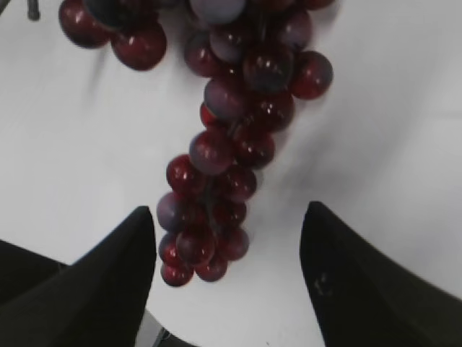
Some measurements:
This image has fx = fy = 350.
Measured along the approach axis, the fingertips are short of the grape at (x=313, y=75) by 2.9 cm.
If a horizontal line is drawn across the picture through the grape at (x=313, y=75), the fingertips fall below it.
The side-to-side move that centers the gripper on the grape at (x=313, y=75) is 3.1 cm right.
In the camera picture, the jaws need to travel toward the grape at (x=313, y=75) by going up.
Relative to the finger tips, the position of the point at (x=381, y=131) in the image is higher.
